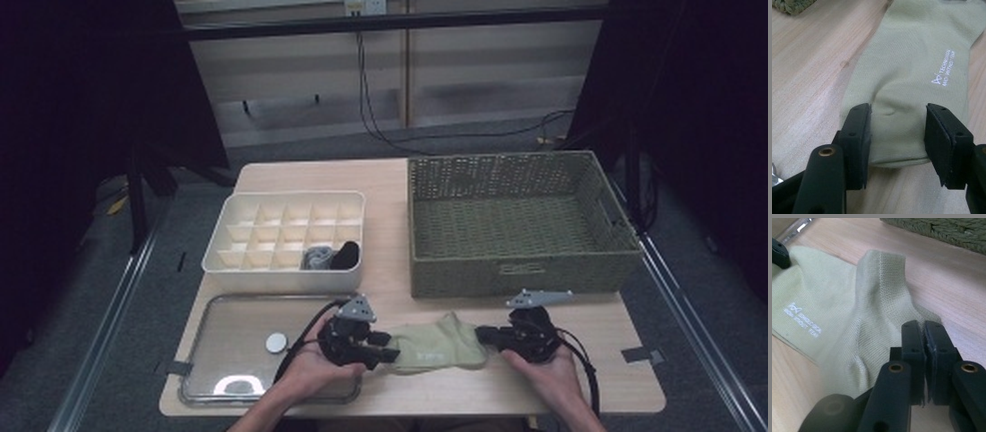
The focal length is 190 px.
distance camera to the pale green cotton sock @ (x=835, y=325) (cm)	13
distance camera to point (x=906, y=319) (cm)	10
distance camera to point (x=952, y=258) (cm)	13
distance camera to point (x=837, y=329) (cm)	13
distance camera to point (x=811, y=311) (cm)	15
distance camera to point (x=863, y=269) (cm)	14
